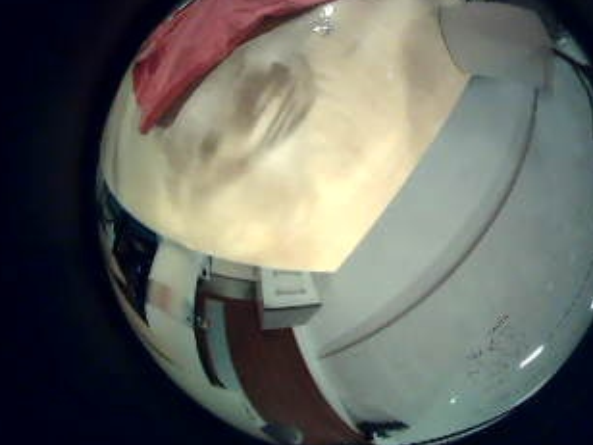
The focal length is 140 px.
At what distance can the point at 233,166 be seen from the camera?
168 mm

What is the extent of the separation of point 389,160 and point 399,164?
0.085 feet

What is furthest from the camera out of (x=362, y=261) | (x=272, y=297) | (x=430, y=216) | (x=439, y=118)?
(x=272, y=297)

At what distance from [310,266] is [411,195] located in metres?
0.627

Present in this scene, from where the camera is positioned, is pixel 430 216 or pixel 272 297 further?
pixel 272 297

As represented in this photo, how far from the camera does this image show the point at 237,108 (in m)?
0.127

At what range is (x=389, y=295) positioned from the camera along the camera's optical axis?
2.010ft

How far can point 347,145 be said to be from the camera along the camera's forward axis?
0.161 meters

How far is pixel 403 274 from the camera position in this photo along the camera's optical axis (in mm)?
561

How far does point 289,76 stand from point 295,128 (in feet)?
0.192

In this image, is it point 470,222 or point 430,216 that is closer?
point 470,222

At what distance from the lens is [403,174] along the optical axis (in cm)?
20.0

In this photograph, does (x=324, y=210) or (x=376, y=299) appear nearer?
(x=324, y=210)

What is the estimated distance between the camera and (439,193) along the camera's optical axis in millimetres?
415

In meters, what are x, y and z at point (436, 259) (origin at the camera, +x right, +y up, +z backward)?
(0.559, -0.196, -0.421)

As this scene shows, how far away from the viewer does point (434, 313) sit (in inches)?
15.09

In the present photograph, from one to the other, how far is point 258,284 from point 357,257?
72.1 centimetres

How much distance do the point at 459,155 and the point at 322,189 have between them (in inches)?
28.12

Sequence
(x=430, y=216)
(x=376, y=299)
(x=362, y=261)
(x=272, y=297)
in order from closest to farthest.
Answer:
1. (x=430, y=216)
2. (x=376, y=299)
3. (x=362, y=261)
4. (x=272, y=297)

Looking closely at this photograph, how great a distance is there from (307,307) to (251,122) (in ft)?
3.514

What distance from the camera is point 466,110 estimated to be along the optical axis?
0.217m

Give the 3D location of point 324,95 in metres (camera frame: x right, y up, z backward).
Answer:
(0.018, 0.138, -0.121)

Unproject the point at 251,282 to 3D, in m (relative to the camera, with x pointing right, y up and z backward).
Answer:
(-0.553, -0.686, -1.724)
